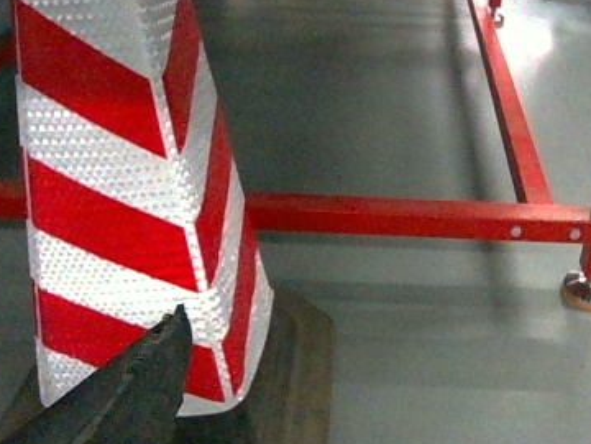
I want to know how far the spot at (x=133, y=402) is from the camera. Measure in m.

~0.089 metres

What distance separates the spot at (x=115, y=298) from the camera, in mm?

~597 millimetres

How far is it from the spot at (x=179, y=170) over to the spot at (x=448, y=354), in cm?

~45.6 centimetres

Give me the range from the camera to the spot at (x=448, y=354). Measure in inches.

~32.5 inches

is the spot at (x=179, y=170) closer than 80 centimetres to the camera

Yes

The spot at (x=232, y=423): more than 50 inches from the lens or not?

No

